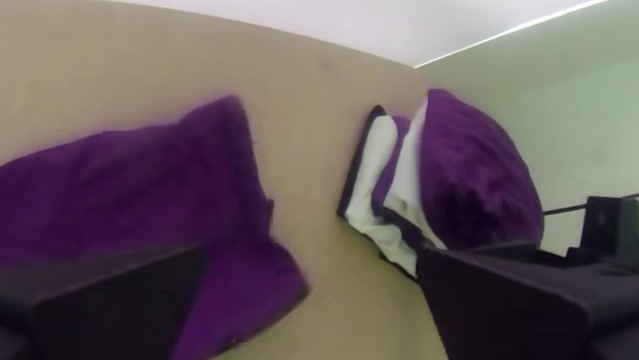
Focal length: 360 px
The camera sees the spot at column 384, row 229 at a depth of 17 in.
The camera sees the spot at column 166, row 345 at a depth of 3 in.
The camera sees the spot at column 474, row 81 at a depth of 45 in.
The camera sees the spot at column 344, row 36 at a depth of 28 in.
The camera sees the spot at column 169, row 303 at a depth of 3 in.
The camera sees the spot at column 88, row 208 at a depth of 8 in.
